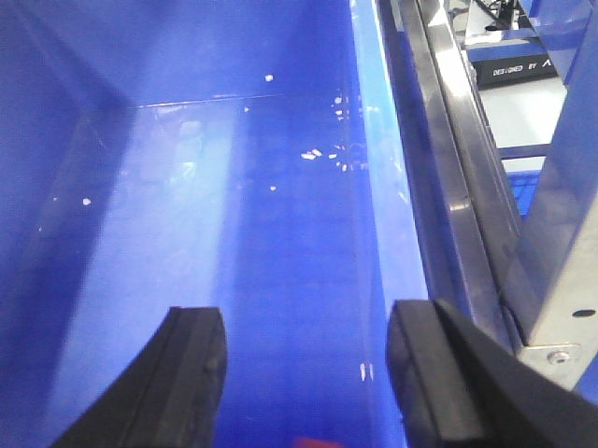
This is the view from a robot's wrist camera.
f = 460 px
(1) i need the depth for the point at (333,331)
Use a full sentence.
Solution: In this image, the depth of the point at (333,331) is roughly 35.5 centimetres.
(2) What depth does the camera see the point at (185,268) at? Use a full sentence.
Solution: The camera sees the point at (185,268) at a depth of 40.3 centimetres.
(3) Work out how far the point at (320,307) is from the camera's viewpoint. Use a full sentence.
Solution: The point at (320,307) has a depth from the camera of 36.8 centimetres.
